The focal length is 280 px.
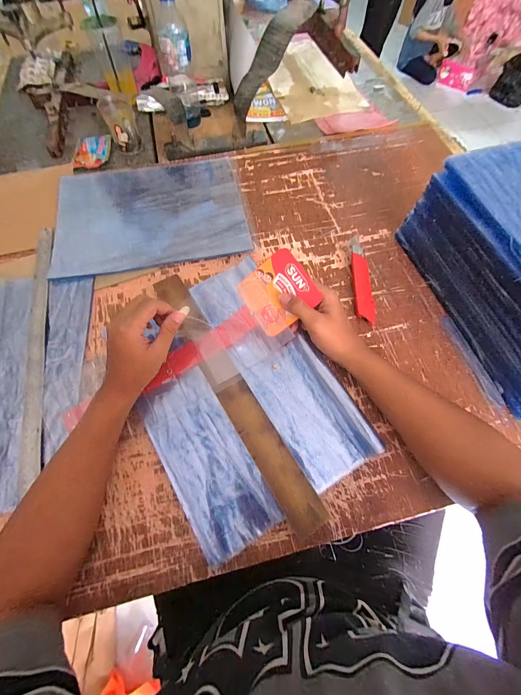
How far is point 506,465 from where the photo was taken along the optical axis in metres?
0.325

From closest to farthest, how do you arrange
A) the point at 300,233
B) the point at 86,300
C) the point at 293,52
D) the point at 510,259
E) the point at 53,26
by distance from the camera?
the point at 510,259
the point at 86,300
the point at 300,233
the point at 53,26
the point at 293,52

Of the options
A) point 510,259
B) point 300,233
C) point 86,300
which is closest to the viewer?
point 510,259

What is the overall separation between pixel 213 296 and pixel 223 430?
0.219 meters

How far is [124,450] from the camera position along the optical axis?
394 mm

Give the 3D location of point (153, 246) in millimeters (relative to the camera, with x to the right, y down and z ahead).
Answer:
(-204, -193, 531)

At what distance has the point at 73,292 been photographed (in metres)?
0.484

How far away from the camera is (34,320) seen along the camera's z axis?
0.464 m

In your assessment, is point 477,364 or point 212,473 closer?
point 212,473

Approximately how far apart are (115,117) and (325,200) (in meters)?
0.500

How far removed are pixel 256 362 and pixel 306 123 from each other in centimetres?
69.5

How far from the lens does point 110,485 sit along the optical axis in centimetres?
37.7

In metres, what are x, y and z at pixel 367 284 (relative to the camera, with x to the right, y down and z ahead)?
(0.186, -0.110, 0.487)

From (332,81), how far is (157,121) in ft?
1.749

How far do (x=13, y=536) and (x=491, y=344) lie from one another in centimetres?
65.9

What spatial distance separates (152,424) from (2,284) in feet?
1.249

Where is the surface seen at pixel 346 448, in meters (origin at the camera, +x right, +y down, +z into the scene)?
(0.117, 0.138, 0.383)

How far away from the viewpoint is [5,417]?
408mm

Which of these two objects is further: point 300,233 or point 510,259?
point 300,233

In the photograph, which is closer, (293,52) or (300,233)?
(300,233)

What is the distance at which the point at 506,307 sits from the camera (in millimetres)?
377

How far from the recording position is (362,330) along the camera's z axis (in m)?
0.469

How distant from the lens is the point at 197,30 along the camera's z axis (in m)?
0.665
